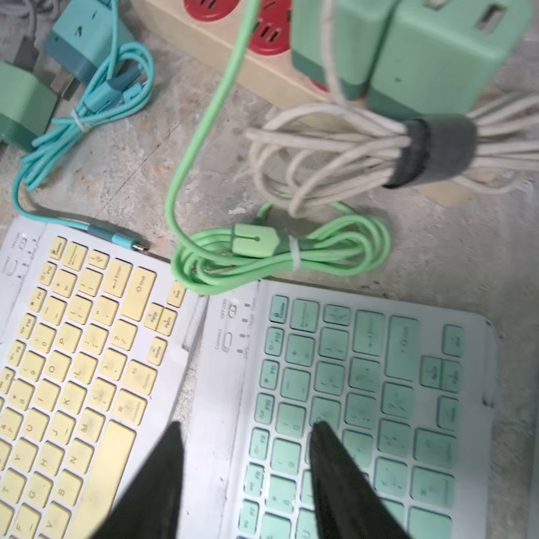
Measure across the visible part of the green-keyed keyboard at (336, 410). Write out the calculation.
True size ≈ 12.4 cm
Edges: (240, 409), (491, 414)
Apparent size = √((491 - 240)² + (414 - 409)²) = 251 px
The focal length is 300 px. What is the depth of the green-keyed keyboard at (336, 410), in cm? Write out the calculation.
Distance from the camera = focal length · true size / apparent size = 300 · 12.4 / 251 = 14.8 cm
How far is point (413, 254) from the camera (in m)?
0.168
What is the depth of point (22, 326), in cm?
19.5
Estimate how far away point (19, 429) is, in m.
0.184
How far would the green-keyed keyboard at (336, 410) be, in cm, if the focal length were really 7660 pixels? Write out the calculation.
Distance from the camera = focal length · true size / apparent size = 7660 · 12.4 / 251 = 378.4 cm
